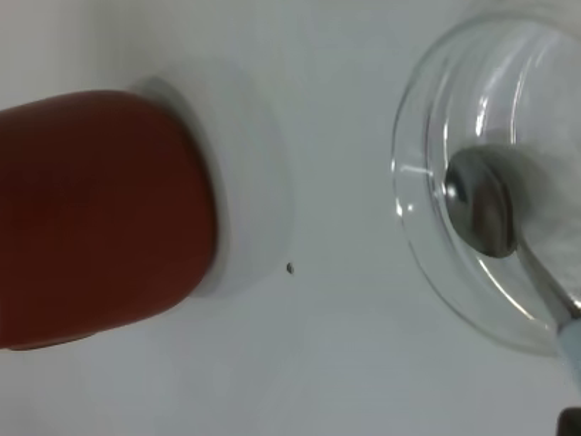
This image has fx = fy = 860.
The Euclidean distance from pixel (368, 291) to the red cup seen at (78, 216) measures 104 millimetres.
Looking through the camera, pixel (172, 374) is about 408 millimetres away.
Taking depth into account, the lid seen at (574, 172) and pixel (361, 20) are 79 millimetres apart.
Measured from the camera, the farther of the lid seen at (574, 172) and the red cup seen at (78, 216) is the red cup.
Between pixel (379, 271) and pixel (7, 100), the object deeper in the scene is pixel (7, 100).
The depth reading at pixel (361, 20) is 242 millimetres.
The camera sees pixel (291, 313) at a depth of 309 millimetres.
